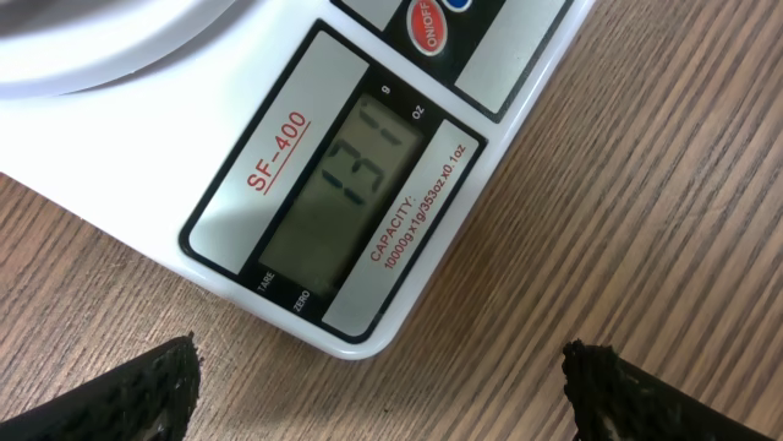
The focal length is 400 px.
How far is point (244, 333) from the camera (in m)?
0.12
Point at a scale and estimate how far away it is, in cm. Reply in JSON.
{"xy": [284, 159], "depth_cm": 10.1}
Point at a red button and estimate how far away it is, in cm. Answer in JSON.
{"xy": [428, 31], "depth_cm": 10.6}
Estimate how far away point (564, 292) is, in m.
0.13
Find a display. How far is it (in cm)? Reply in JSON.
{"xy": [346, 194], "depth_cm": 10.5}
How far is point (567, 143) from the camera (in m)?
0.13
